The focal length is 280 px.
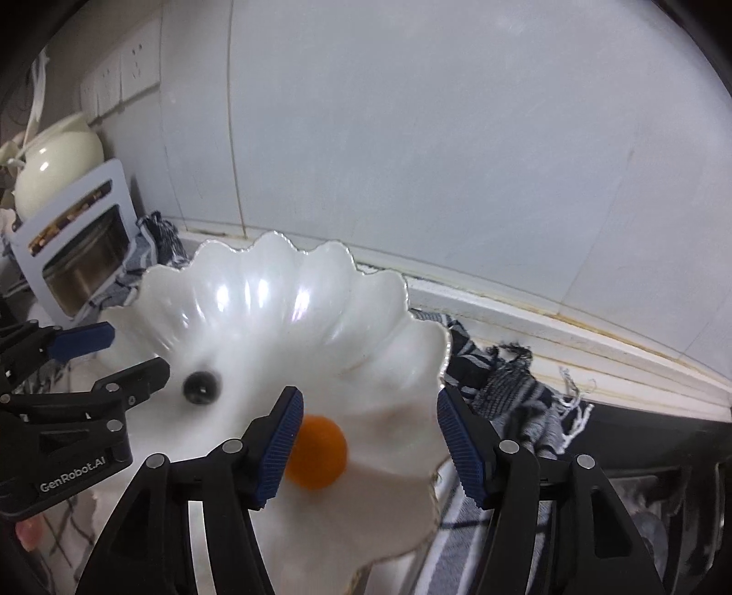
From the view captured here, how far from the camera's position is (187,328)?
216 millimetres

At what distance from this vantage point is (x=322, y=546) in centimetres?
11.6

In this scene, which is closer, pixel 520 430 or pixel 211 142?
pixel 520 430

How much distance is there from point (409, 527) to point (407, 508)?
1.4 cm

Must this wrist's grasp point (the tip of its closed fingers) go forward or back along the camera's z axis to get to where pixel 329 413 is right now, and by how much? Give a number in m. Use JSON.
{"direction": "forward", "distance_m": 0.069}

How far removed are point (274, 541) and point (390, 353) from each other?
6.29 inches

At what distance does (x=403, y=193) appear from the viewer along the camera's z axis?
0.208m

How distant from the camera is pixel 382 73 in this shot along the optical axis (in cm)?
14.3

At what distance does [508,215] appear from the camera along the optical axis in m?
0.193

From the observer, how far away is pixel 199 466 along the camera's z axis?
6.2 centimetres

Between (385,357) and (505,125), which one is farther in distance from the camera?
(385,357)

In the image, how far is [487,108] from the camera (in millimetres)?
141

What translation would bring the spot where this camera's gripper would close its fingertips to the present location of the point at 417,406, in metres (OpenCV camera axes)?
(0.030, 0.023, 0.048)

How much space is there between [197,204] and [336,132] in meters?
0.196

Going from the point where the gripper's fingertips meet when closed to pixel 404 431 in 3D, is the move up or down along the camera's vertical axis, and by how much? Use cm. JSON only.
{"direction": "down", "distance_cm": 3.9}

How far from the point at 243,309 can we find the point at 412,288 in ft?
0.512

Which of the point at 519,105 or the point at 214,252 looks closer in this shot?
the point at 519,105

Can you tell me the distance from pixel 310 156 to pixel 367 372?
0.183 m

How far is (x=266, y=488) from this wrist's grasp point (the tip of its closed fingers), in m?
0.072

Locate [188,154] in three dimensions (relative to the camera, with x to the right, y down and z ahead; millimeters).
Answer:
(-195, -173, 220)

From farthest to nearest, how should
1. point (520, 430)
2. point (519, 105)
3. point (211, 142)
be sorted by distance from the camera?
point (211, 142)
point (520, 430)
point (519, 105)

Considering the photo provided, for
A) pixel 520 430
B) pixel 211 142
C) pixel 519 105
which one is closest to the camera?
pixel 519 105

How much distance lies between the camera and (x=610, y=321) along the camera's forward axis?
0.220 m

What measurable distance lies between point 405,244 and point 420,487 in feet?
0.626

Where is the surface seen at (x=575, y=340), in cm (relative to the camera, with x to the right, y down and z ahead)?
(21.2, 2.6, 23.4)

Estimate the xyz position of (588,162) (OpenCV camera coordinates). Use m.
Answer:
(0.160, -0.112, 0.137)

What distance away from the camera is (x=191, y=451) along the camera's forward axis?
0.522 feet
